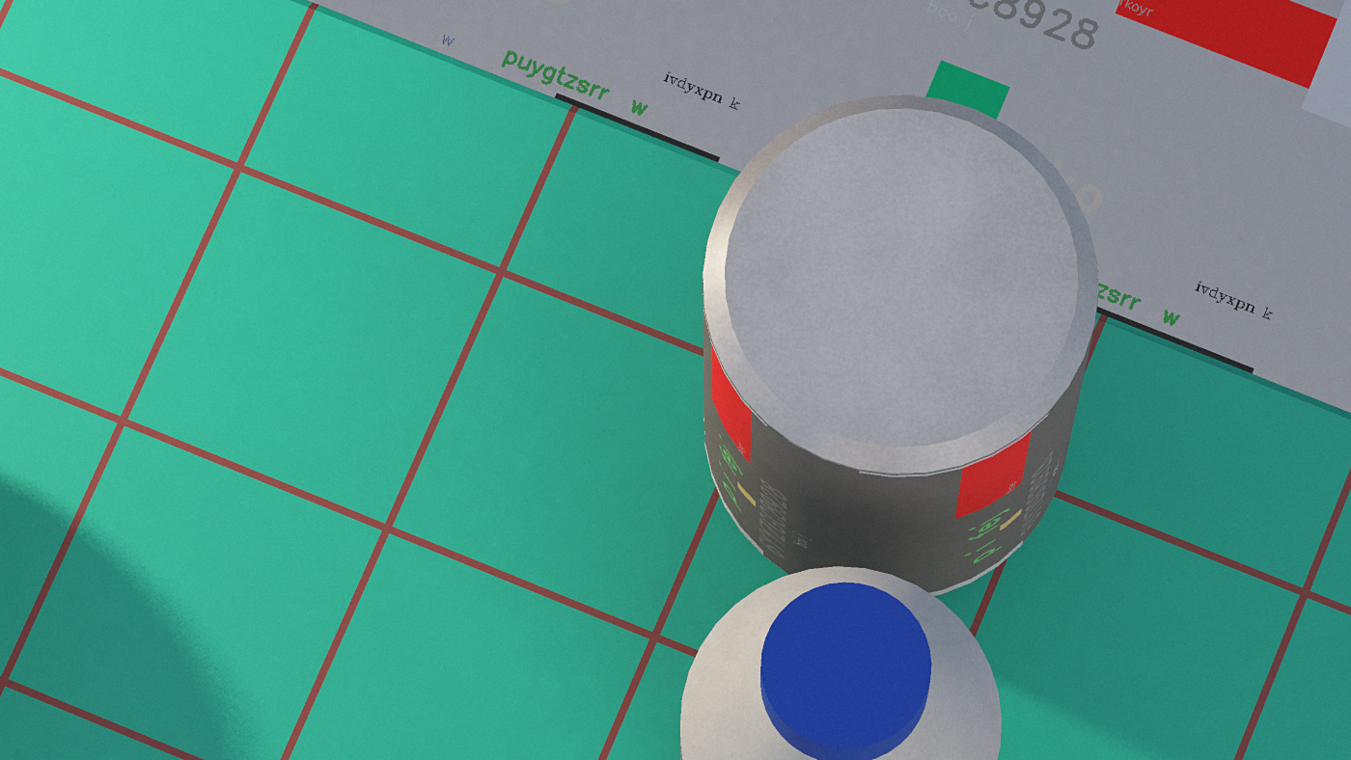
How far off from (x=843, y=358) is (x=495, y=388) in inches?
5.21

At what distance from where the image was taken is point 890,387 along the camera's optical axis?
110.0cm

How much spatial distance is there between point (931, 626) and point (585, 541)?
0.476 ft

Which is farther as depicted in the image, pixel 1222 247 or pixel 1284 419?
pixel 1222 247

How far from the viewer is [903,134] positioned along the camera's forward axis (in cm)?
111.4

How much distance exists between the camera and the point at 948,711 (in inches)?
42.01

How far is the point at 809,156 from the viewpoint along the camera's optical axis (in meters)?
1.11

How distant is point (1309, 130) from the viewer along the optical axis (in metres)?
2.12

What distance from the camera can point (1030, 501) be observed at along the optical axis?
3.824 ft

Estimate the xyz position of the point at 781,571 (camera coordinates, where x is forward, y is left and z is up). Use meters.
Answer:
(1.204, -0.021, -0.039)

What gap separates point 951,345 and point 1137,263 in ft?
3.31

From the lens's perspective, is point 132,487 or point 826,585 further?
point 132,487

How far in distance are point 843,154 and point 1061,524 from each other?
12.7cm

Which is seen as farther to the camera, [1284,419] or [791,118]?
[791,118]

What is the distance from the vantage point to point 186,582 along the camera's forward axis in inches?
47.42

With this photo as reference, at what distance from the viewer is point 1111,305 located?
2.10m

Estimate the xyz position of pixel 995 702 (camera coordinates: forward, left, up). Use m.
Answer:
(1.085, -0.058, -0.059)

